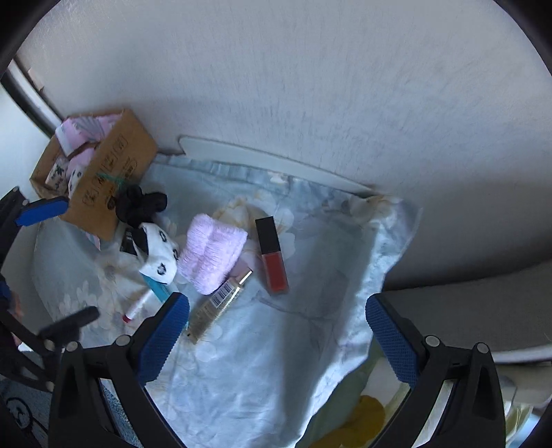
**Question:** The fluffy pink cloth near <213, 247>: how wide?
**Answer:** Approx. 4.6 cm

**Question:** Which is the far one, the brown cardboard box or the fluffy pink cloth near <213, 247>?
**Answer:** The brown cardboard box

